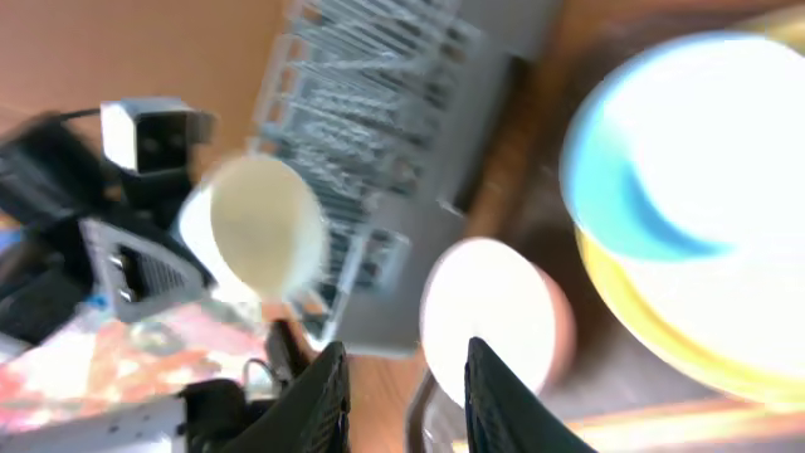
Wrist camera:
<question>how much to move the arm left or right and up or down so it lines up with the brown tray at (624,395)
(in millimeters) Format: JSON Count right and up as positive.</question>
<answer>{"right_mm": 139, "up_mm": -128}</answer>
